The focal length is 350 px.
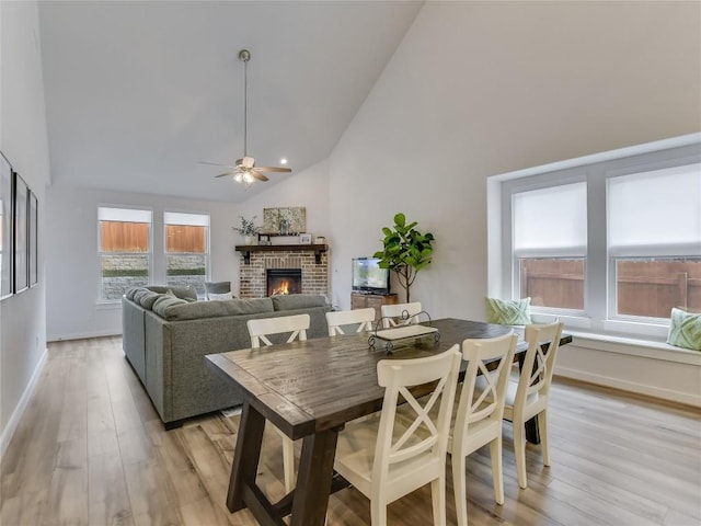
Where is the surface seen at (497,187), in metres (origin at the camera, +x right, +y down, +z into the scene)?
(1.90, -0.97, 4.52)

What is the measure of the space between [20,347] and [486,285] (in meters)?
4.75

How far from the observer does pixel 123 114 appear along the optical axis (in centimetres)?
450

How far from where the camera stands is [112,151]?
16.7 ft

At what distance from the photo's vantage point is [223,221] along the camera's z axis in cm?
730

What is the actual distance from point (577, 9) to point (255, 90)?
12.5ft

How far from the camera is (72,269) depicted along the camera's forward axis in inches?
229

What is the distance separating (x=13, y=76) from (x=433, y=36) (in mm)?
4616

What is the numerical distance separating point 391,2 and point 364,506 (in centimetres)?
545

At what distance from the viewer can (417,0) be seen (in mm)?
4812

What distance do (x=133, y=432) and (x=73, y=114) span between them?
3.94m

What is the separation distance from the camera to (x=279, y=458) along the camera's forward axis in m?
2.28

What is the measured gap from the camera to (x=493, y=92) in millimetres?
4223

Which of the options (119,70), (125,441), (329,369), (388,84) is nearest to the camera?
(329,369)

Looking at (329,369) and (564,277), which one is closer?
(329,369)

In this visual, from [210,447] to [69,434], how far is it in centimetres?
113

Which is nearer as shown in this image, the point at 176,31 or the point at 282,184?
the point at 176,31

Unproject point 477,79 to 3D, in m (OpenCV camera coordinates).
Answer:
(1.58, -2.29, 4.38)

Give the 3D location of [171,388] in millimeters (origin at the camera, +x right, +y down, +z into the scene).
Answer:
(-1366, 956, 2676)

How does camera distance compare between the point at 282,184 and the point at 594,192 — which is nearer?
the point at 594,192

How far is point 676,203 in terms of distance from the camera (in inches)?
130

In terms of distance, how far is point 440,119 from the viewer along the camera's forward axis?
4.83 meters

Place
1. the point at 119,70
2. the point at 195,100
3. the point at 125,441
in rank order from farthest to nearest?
the point at 195,100
the point at 119,70
the point at 125,441
